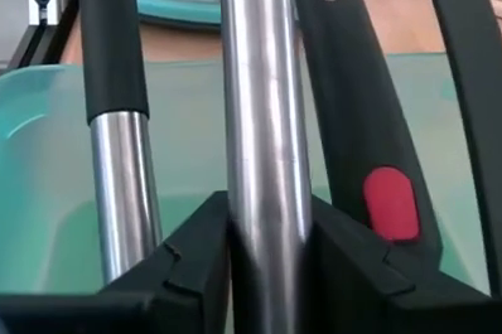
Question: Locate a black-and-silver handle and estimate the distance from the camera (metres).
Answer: (116, 106), 0.116 metres

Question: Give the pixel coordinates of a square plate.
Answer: Not found

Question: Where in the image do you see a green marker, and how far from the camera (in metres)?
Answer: Not found

